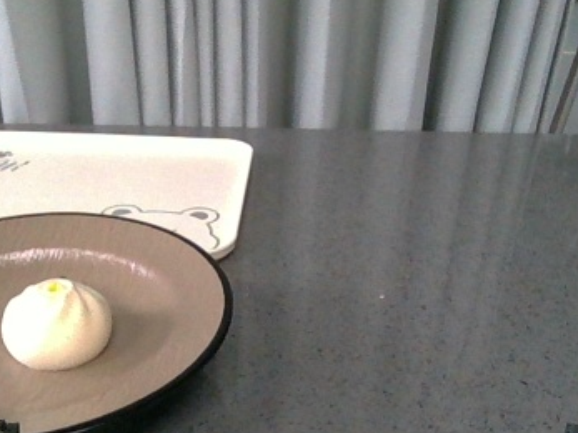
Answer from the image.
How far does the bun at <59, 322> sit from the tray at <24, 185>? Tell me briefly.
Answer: As the crow flies, the tray at <24, 185> to the bun at <59, 322> is 13.0 inches.
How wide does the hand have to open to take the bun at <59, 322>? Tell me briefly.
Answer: In reality, the bun at <59, 322> is 2.3 inches wide.
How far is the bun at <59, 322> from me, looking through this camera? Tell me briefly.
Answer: Along the camera's viewing axis, the bun at <59, 322> is 13.1 inches out.
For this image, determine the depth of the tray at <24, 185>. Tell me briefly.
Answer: The tray at <24, 185> sits 24.6 inches from the camera.
